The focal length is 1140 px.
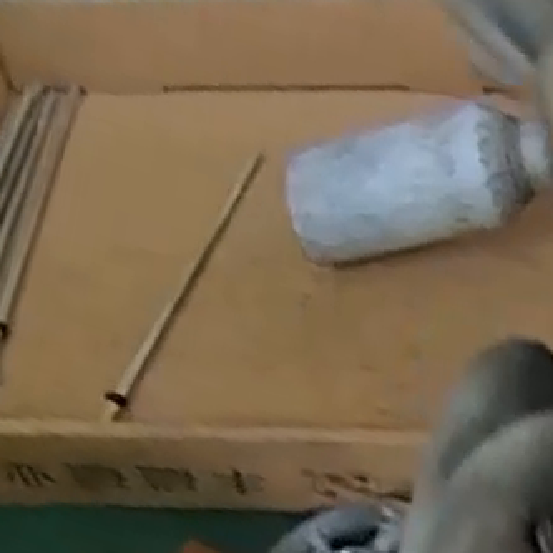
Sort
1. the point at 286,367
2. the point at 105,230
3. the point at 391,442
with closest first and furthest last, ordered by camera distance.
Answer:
1. the point at 391,442
2. the point at 286,367
3. the point at 105,230

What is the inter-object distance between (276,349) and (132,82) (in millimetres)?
178

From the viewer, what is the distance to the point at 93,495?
436mm

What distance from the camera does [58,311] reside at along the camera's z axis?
0.503m

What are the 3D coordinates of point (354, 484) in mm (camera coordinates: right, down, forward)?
(28, 72, 408)

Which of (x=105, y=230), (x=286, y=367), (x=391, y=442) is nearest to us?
(x=391, y=442)

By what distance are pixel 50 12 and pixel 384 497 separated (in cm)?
30.2

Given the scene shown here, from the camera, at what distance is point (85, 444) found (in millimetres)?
407

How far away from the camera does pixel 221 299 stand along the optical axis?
500 mm

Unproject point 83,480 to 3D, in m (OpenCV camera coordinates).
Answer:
(-0.070, 0.074, 0.427)

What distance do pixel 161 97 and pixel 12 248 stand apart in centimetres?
11.9

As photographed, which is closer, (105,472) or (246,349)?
(105,472)

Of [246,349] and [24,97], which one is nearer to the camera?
[246,349]

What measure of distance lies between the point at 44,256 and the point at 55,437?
0.130m

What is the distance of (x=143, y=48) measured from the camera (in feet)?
1.881

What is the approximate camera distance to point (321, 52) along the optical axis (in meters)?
0.564

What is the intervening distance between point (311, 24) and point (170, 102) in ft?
0.274

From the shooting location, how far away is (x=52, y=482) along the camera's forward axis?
43.2cm

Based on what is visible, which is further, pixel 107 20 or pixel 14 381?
pixel 107 20

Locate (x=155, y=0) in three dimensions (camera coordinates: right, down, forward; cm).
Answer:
(-6.0, -13.7, 56.1)

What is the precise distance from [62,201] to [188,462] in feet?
0.597

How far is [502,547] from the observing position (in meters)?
0.125

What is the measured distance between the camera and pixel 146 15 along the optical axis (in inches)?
22.24
